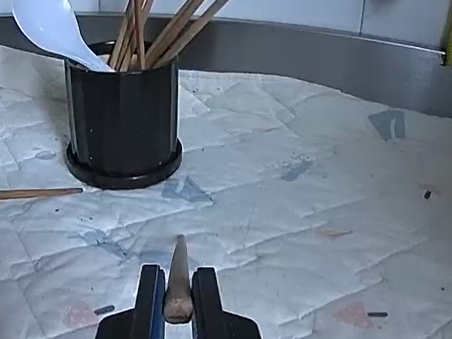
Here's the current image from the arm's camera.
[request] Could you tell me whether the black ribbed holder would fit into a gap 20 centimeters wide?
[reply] yes
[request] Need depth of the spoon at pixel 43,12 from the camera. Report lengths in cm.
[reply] 35.5 centimeters from the camera.
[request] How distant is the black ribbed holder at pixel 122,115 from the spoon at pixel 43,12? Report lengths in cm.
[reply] Roughly 11.7 centimeters in a straight line.
